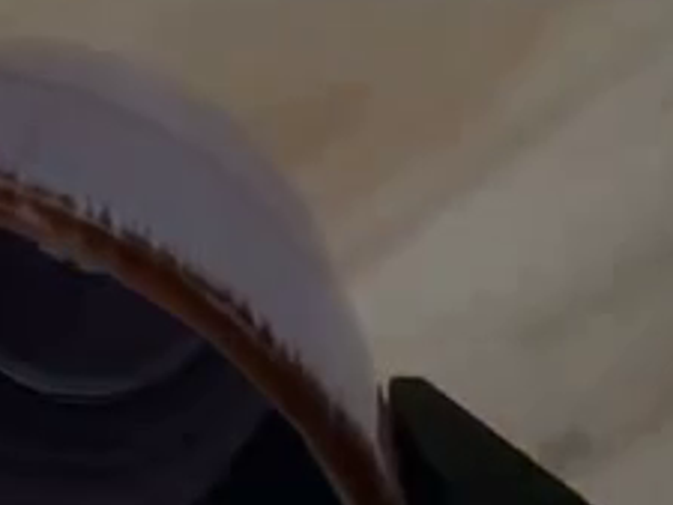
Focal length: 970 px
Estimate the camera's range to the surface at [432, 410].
9.6 cm
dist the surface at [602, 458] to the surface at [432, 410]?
13.9 cm
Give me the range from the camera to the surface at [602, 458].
22.2 cm
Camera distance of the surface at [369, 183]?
20.2 cm
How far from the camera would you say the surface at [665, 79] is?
19.8 cm
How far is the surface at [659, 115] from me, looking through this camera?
20.0 cm
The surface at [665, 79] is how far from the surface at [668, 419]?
7.6 cm
